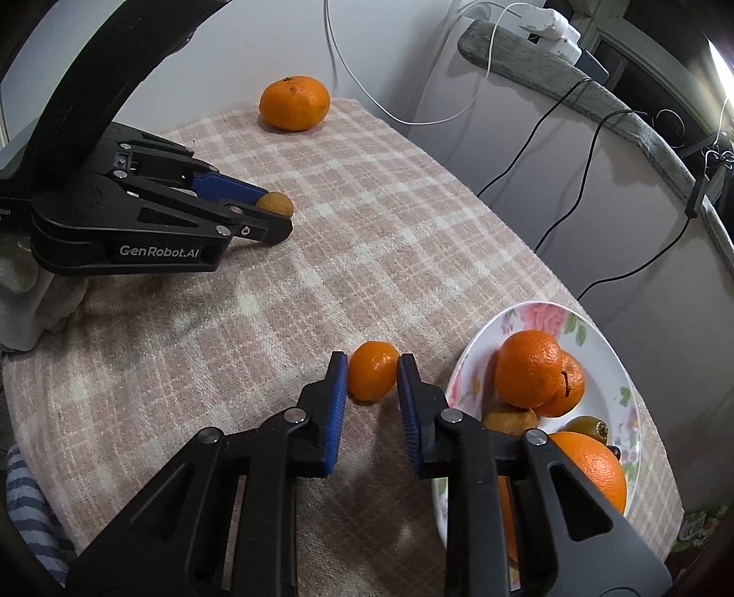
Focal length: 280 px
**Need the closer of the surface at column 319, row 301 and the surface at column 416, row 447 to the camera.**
the surface at column 416, row 447

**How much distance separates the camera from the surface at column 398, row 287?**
about 6.7 inches

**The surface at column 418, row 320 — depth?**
about 6.3 inches

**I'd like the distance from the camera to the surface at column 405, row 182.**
about 9.2 inches

